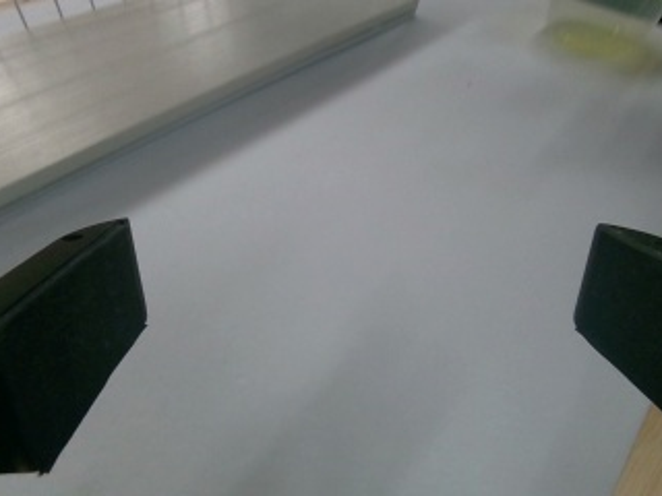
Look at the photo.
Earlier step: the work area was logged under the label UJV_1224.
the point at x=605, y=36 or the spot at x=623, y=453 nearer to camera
spot at x=623, y=453

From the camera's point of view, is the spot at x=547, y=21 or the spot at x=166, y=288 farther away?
spot at x=547, y=21

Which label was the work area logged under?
The work area was logged under the label UJV_1224.

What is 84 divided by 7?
84 divided by 7 is 12.

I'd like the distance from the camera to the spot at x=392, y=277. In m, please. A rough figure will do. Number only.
0.21

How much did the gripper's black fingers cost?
Can't tell from the photo.

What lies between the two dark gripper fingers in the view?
A plain, pale grey-white surface.

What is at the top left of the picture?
It is a pale, flat board-like object with a straight edge and faint lines along its surface.

